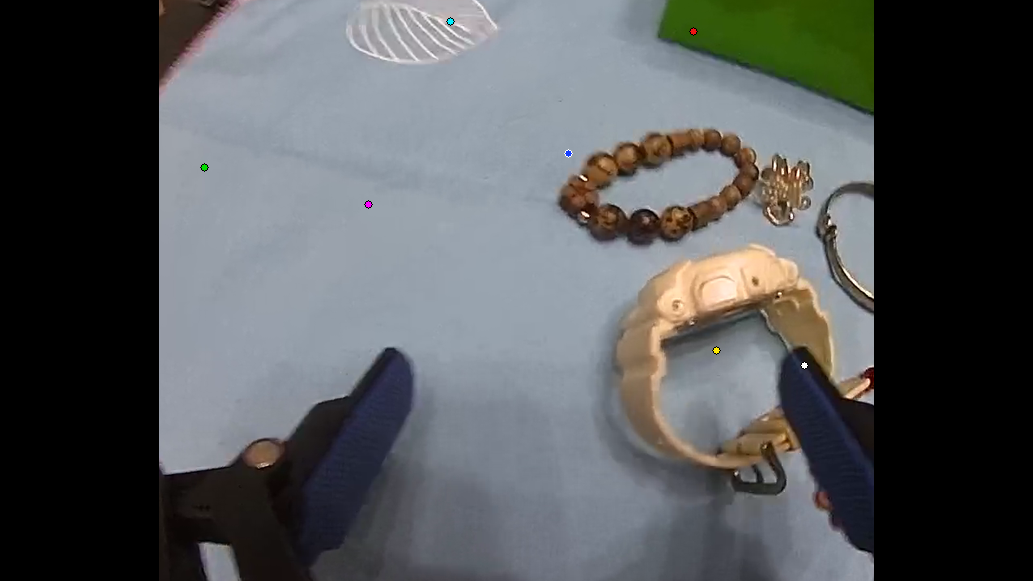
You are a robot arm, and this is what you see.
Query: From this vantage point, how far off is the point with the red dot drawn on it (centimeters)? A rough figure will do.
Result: 19 centimeters
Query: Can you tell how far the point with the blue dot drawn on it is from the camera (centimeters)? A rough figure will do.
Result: 18 centimeters
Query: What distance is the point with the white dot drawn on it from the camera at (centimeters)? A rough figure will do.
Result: 9 centimeters
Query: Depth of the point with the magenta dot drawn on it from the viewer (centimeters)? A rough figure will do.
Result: 17 centimeters
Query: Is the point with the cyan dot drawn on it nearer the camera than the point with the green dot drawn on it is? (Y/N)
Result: N
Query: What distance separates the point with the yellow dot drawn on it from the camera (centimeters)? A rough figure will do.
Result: 15 centimeters
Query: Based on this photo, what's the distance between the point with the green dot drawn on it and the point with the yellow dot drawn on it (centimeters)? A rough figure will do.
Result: 21 centimeters
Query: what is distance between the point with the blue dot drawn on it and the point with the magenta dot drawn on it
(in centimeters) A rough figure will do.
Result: 8 centimeters
